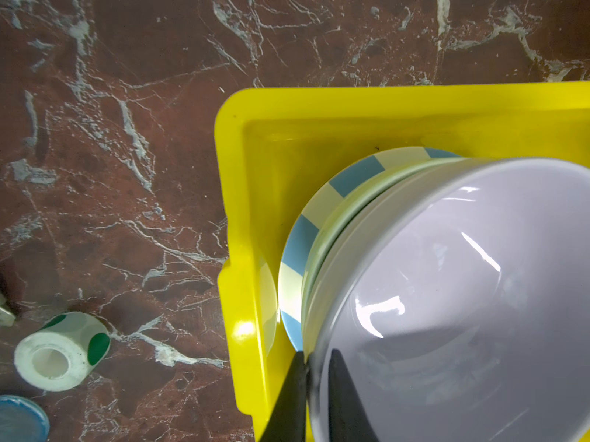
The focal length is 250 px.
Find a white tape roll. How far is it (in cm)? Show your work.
Location: (56, 356)
Endpoints: (44, 325), (83, 379)
Size in pixels = √((83 - 44)² + (379 - 325)²) = 67 px
Real size ≈ 5.3 cm
Distance = focal length · real size / size in pixels = 250 · 5.3 / 67 = 19.8 cm
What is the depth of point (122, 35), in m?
0.182
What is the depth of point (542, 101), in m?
0.121
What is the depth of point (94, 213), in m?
0.208
